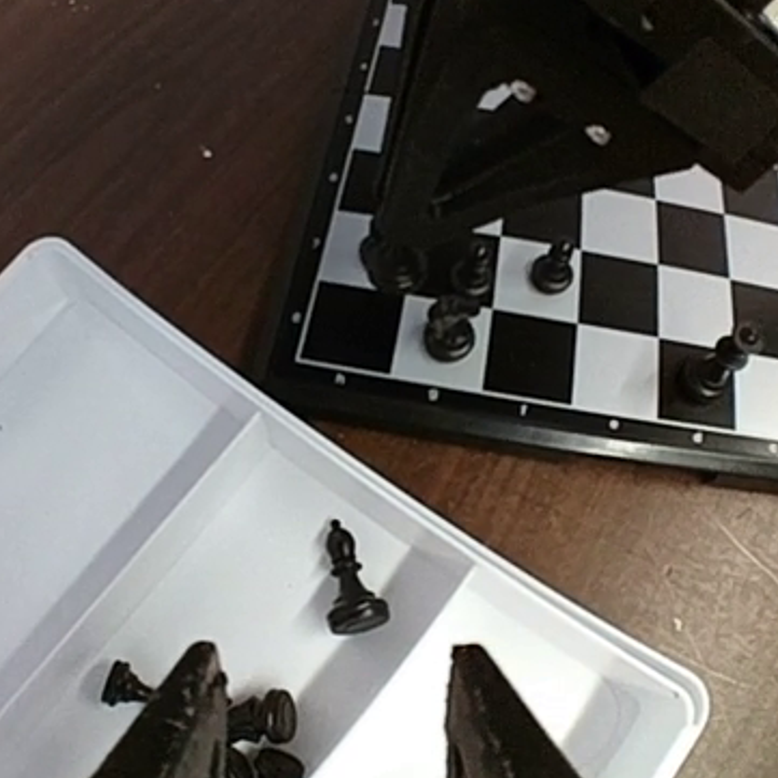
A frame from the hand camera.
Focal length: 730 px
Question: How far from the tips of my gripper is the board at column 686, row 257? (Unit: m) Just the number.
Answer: 0.229

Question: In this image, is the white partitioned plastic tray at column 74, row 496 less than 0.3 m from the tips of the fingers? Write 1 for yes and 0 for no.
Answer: 1

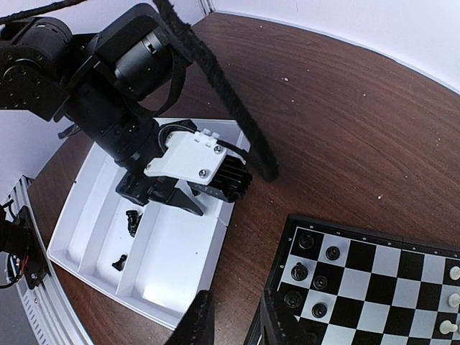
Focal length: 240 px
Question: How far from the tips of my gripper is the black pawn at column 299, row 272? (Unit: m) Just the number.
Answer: 0.168

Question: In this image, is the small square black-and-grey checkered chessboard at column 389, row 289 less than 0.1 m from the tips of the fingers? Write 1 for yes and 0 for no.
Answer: 0

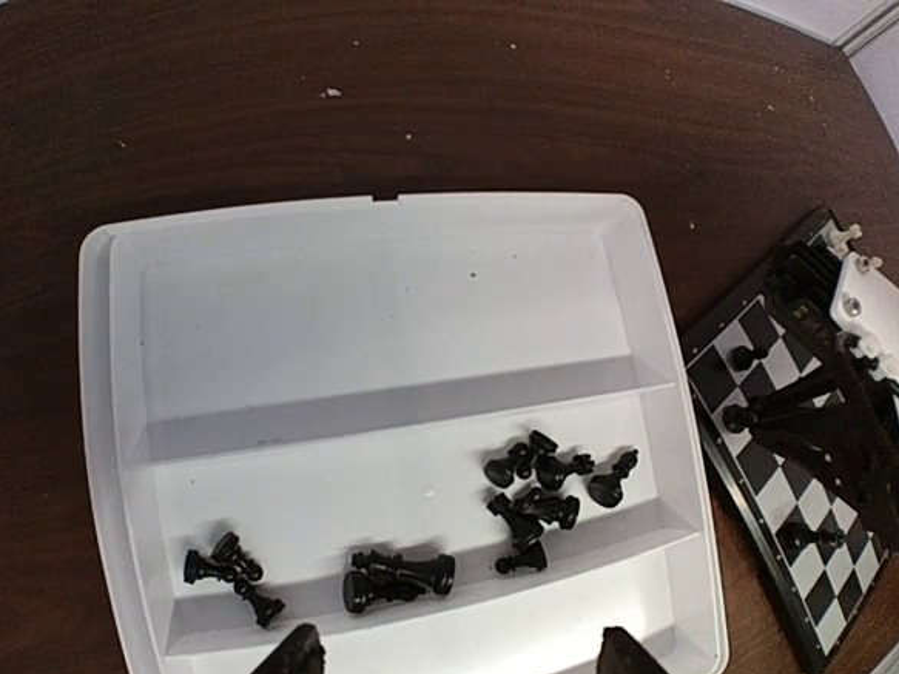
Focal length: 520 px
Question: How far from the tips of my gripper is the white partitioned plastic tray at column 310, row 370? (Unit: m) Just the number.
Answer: 0.172

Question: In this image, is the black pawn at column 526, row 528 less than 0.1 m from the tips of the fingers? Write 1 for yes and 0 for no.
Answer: 0

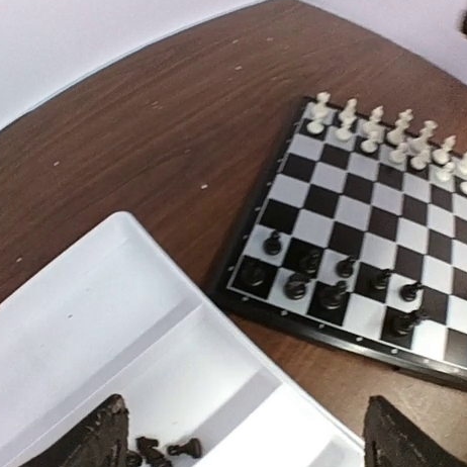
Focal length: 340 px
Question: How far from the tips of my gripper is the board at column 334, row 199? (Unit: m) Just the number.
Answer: 0.252

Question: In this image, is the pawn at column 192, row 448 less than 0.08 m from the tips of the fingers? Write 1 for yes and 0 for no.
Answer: 0

